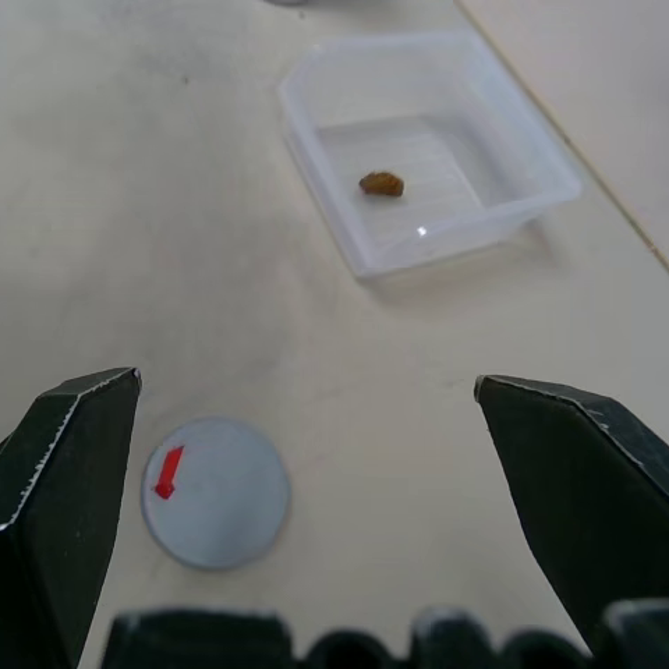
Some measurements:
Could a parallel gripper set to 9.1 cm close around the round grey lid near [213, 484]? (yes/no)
yes
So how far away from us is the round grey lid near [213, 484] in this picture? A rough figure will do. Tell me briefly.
The camera is separated from the round grey lid near [213, 484] by 18 cm.
